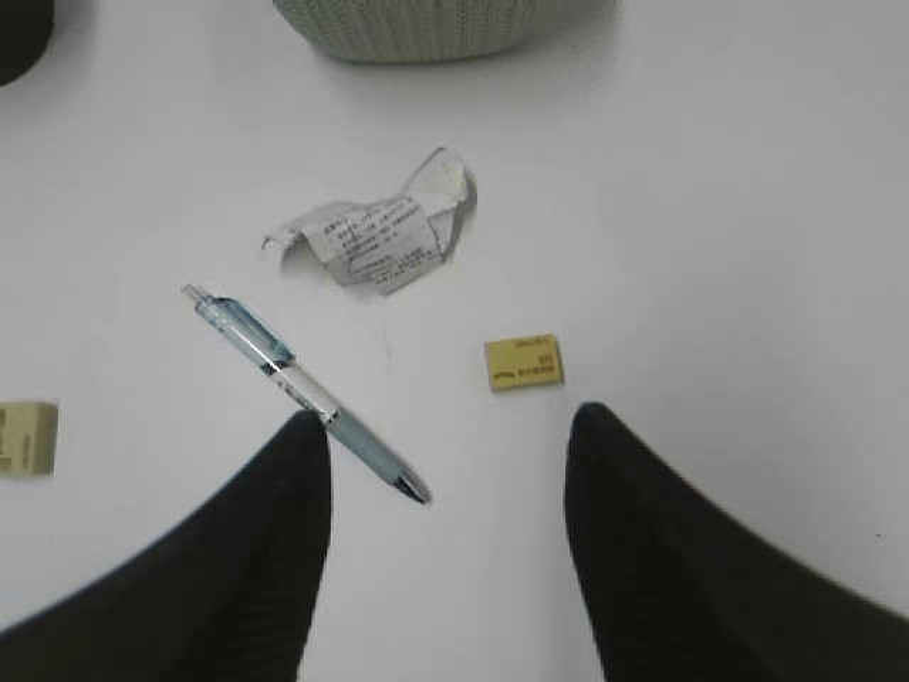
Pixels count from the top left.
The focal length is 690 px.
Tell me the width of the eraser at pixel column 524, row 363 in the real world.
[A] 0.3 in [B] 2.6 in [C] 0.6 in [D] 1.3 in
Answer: D
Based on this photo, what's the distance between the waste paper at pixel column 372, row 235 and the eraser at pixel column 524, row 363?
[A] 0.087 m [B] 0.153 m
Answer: A
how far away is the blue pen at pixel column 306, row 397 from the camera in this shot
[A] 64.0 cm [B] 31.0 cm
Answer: B
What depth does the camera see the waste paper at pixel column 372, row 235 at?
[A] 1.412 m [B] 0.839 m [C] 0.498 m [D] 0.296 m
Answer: D
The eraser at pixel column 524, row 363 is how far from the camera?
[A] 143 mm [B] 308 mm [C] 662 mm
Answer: B
